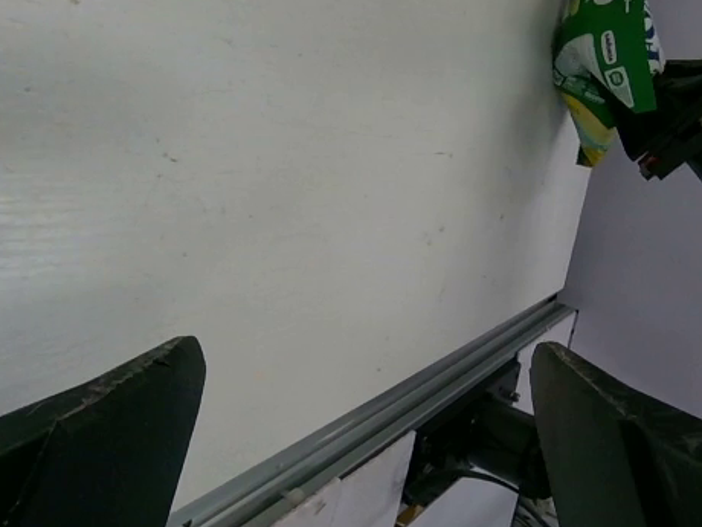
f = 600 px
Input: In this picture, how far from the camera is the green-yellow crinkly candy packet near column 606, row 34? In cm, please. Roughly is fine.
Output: 41 cm, roughly.
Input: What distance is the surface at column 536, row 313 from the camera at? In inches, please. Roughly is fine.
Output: It's 27 in away.
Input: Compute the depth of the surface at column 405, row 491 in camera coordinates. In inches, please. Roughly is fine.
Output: 18 in, roughly.
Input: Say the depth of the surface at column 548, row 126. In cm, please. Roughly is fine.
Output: 50 cm from the camera.
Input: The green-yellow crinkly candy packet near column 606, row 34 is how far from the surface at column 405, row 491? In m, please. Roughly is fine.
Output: Roughly 0.37 m.
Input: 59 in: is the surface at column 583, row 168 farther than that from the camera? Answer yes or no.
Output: no
